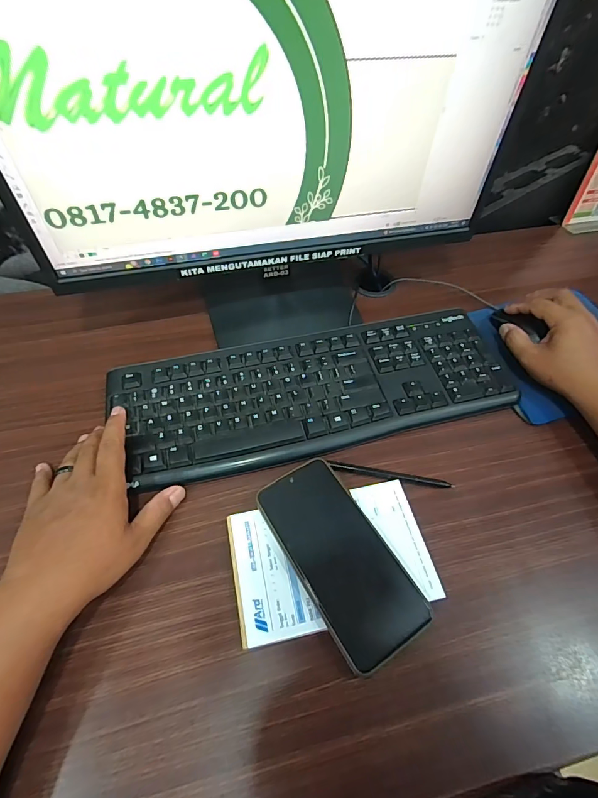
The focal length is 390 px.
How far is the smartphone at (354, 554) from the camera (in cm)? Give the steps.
Edges: (288, 473), (399, 650)
True size across the line of sight ≈ 18.0 cm
Size in pixels = √((399 − 288)² + (650 − 473)²) = 209 px
Distance from the camera = focal length × true size ÷ size in pixels = 390 × 18.0 ÷ 209 = 33.6 cm
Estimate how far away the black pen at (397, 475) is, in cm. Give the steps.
Edges: (329, 465), (452, 486)
True size across the line of sight ≈ 12.3 cm
Size in pixels = √((452 − 329)² + (486 − 465)²) = 125 px
Distance from the camera = focal length × true size ÷ size in pixels = 390 × 12.3 ÷ 125 = 38.4 cm
